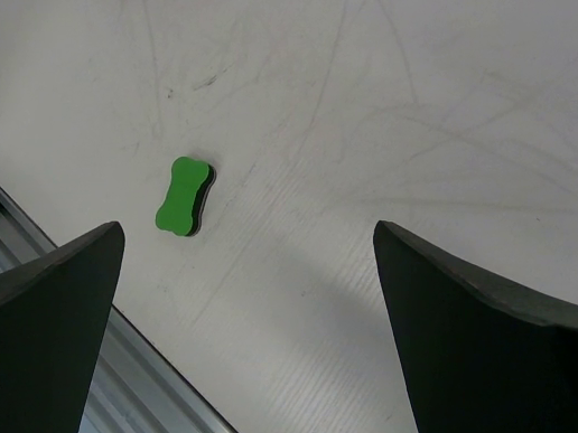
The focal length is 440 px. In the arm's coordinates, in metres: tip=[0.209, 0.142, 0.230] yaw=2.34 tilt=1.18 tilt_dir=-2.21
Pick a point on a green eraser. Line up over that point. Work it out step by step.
Green eraser: at (178, 214)
Going straight down, the gripper lands at: (350, 271)
Error right in the image ~ -0.150 m
Error up in the image ~ 0.055 m
Image right, in the arm's axes = (cos(yaw), sin(yaw)) = (cos(2.34), sin(2.34)) = (-0.696, 0.718)
Image up, in the arm's axes = (-sin(yaw), cos(yaw)) = (-0.718, -0.696)
Move = error right * image right + error up * image up = -0.150 * (-0.696, 0.718) + 0.055 * (-0.718, -0.696) = (0.065, -0.146) m
Goal = tip + move = (0.209, 0.142) + (0.065, -0.146) = (0.274, -0.004) m
Distance to move = sqrt(0.065**2 + (-0.146)**2) = 0.160 m
Lined up already (within 0.02 m)? 0.160 >= 0.02, so no
